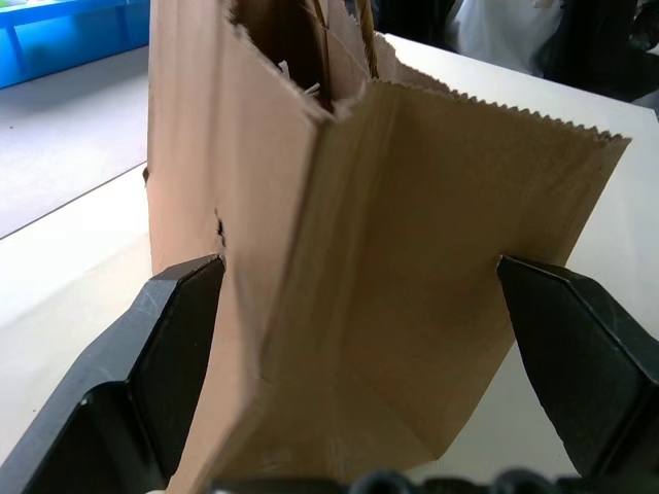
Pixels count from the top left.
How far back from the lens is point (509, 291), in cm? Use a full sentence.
In this image, the depth of point (509, 291) is roughly 9.8 cm.
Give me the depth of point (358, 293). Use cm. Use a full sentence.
Looking through the camera, point (358, 293) is about 9.4 cm away.
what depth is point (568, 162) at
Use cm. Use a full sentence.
Measured from the camera, point (568, 162) is 8.8 cm away.
